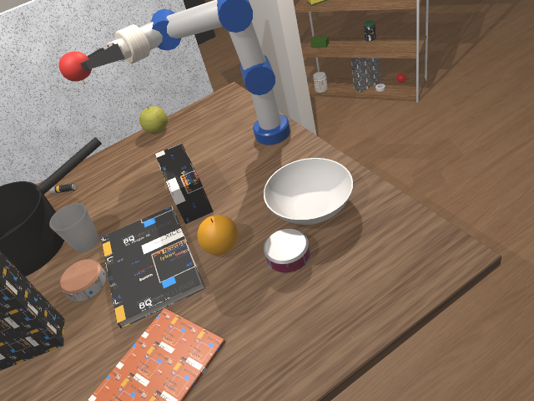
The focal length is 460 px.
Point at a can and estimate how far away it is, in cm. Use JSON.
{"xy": [287, 251], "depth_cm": 84.1}
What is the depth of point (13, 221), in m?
1.116
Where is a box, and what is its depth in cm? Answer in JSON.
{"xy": [183, 183], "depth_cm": 95.1}
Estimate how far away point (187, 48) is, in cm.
155.0
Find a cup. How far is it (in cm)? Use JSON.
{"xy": [78, 233], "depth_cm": 96.3}
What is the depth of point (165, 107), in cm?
161.5
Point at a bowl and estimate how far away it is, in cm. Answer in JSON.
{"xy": [308, 190], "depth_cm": 98.9}
